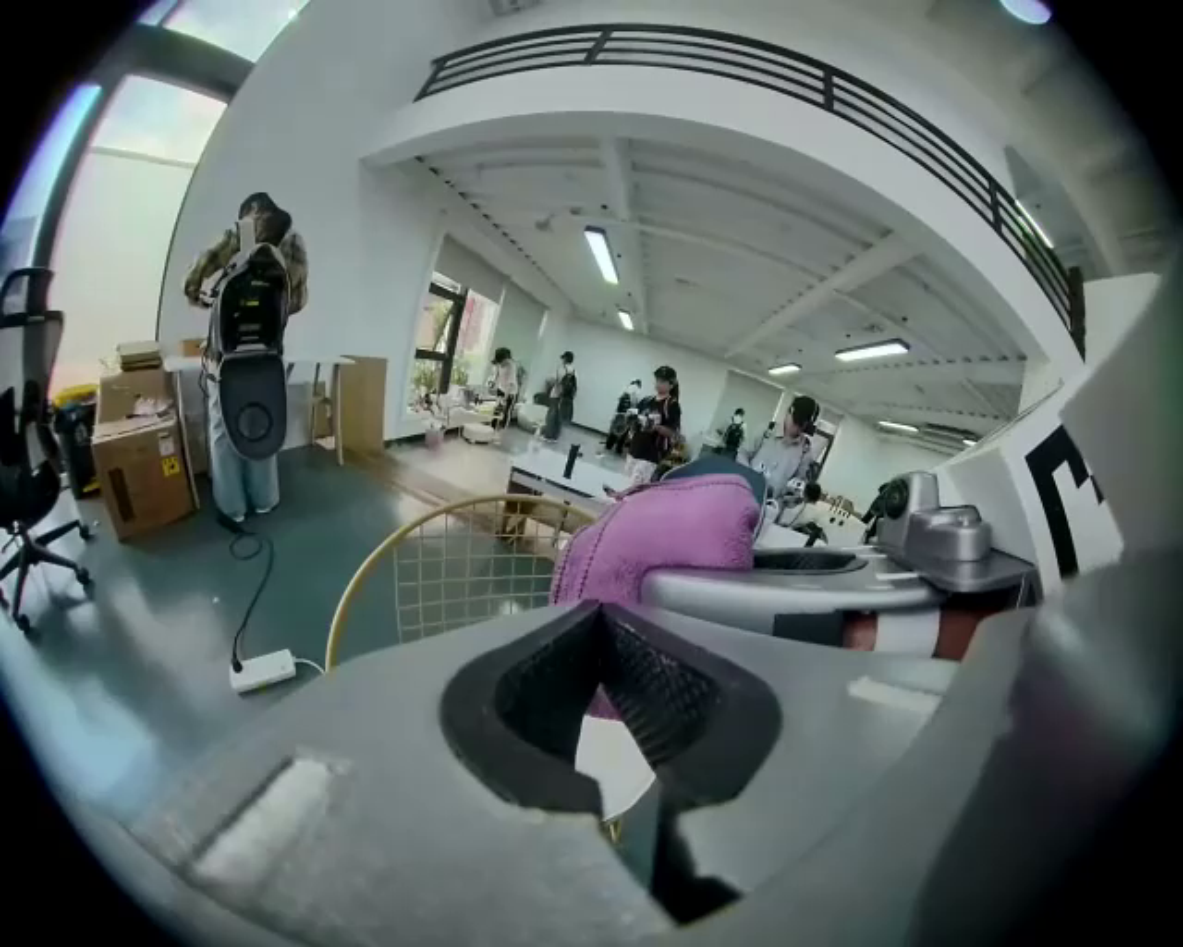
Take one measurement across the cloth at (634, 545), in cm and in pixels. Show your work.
Actual size ≈ 10.3 cm
Edge pixels: (555, 569), (758, 510)
Apparent size = sqrt((758 - 555)^2 + (569 - 510)^2) = 211 px
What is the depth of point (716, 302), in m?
3.435
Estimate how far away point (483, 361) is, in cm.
423.8
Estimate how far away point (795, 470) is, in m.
1.454
